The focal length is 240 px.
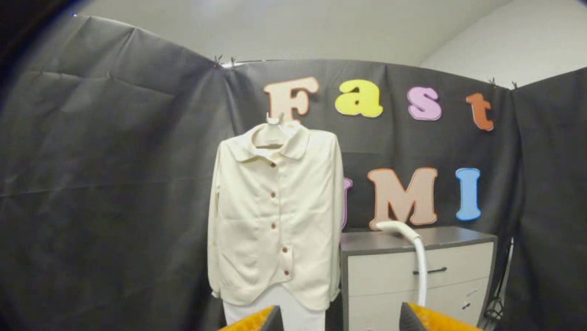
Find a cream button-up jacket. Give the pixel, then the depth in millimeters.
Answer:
(276,220), 710 millimeters

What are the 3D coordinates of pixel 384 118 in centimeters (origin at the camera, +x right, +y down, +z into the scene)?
(44.0, -28.7, 113.8)

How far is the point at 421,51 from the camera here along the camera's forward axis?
91.55 inches

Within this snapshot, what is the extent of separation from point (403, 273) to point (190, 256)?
74.2 centimetres

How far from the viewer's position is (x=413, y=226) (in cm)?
100.8

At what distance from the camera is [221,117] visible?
1.141 meters

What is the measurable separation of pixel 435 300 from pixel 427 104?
1103 millimetres

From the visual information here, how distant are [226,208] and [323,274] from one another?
0.388 metres

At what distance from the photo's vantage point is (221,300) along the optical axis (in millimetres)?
767

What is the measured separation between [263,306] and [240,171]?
49.6 centimetres

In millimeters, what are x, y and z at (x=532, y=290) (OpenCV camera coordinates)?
(1331, 740, 659)

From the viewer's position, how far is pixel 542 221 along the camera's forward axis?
0.742 m

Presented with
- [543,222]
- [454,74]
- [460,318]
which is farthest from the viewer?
[454,74]

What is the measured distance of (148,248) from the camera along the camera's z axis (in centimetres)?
68.4

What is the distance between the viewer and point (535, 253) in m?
0.717

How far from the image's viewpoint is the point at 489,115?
108.8 cm

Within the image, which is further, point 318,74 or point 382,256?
point 318,74

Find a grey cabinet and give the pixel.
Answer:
(414, 281)

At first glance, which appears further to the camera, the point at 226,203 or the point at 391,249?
the point at 226,203
